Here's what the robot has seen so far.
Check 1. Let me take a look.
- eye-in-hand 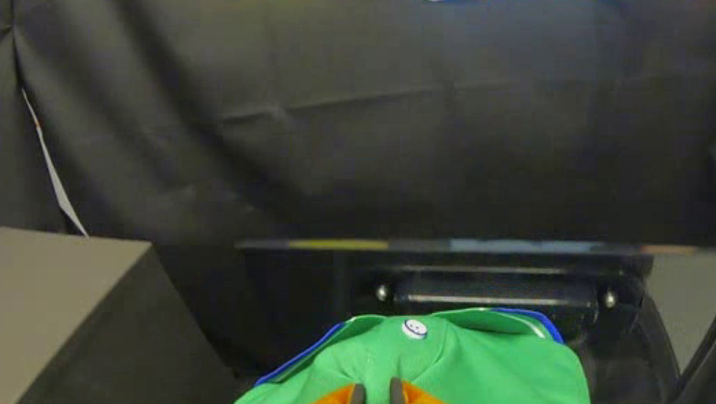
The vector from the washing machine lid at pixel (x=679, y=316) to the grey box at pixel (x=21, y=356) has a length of forty-nine centimetres.
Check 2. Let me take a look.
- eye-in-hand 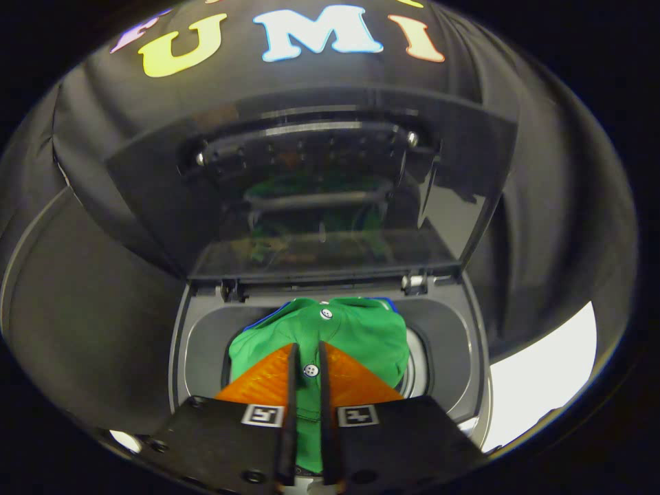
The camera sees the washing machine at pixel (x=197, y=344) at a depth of twenty-four centimetres.
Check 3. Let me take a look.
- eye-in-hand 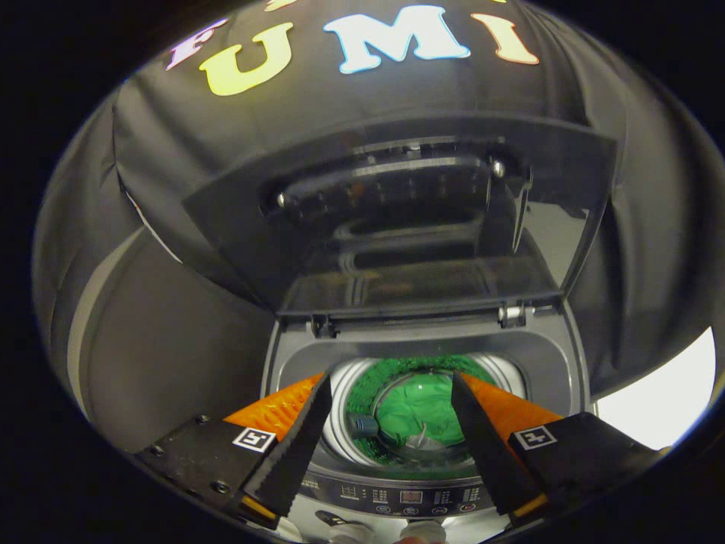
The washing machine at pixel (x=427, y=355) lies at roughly thirty-one centimetres from the camera.
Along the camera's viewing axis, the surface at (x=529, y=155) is thirteen centimetres out.
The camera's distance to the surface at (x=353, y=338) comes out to thirty-one centimetres.
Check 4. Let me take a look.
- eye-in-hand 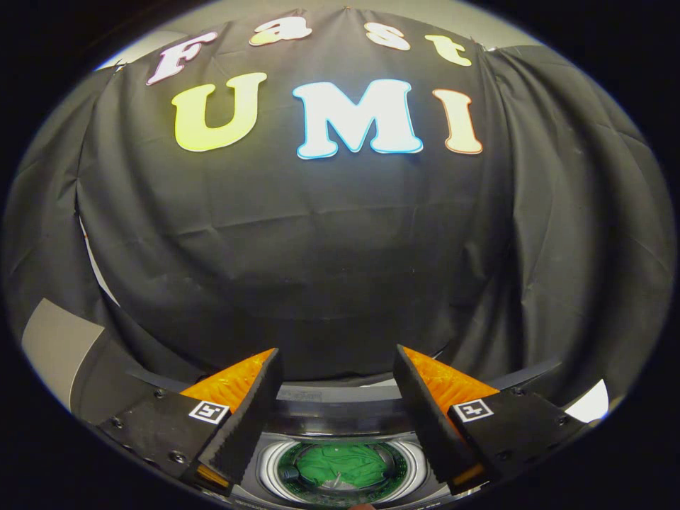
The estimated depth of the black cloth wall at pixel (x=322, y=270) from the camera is seventy-three centimetres.
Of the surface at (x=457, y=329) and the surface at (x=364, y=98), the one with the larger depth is the surface at (x=457, y=329).
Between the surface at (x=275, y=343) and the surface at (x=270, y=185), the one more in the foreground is the surface at (x=270, y=185).
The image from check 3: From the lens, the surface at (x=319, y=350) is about thirty-two centimetres away.
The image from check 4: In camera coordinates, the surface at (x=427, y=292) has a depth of eighty-two centimetres.
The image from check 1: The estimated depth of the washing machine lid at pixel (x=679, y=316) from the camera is twenty-seven centimetres.
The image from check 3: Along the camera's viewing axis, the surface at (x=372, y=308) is twenty-nine centimetres out.
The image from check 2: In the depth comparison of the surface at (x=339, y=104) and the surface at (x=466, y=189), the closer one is the surface at (x=339, y=104).
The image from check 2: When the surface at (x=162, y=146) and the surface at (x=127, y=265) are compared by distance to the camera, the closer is the surface at (x=162, y=146).
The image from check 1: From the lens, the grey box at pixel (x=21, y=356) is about twenty-four centimetres away.
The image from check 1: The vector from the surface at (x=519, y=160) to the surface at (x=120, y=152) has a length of eighty-four centimetres.
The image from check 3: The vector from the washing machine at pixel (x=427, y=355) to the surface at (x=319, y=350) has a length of fifteen centimetres.
